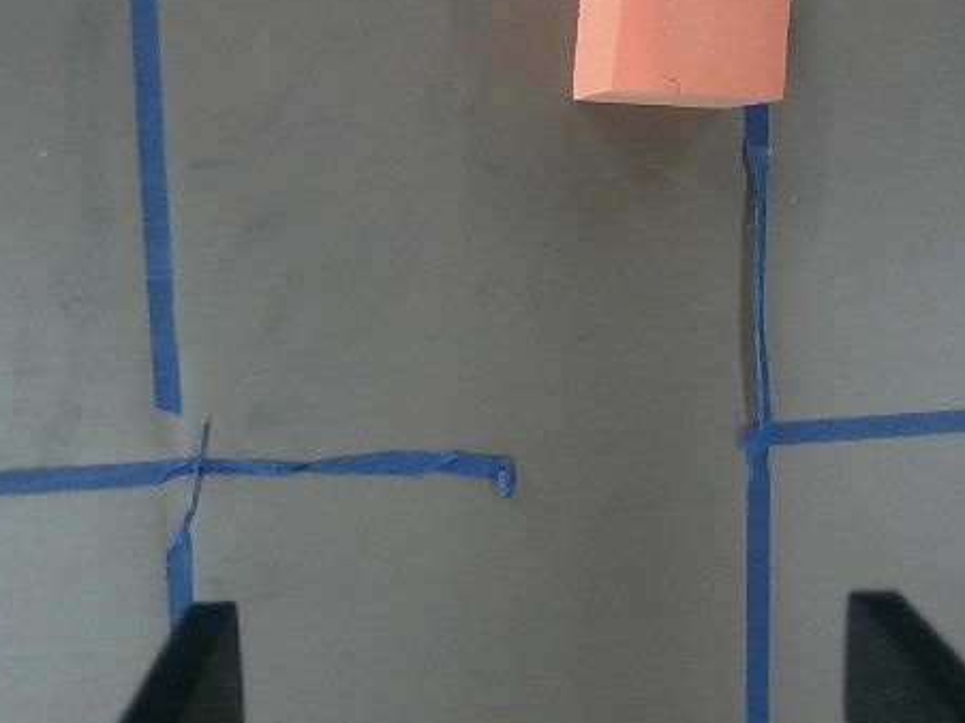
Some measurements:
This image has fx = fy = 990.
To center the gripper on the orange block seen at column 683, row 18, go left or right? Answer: Right
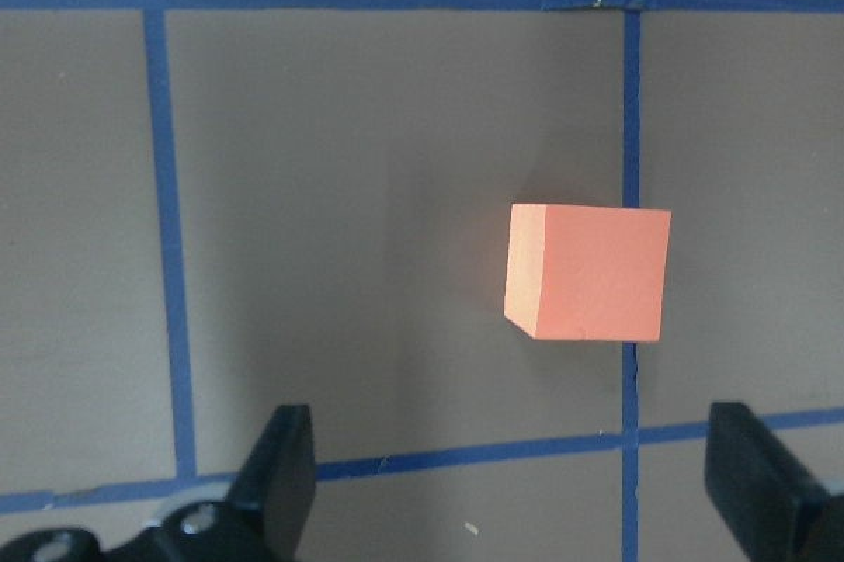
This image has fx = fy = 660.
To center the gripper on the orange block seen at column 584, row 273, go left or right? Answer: Right
